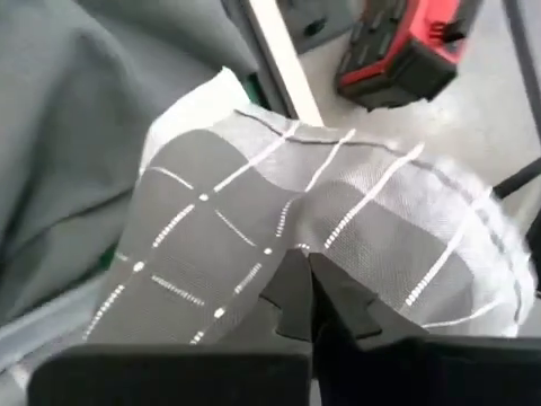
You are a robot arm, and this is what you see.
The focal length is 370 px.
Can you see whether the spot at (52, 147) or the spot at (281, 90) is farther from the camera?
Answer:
spot at (281, 90)
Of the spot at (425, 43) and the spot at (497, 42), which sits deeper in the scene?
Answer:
spot at (497, 42)
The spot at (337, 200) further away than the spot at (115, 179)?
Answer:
No
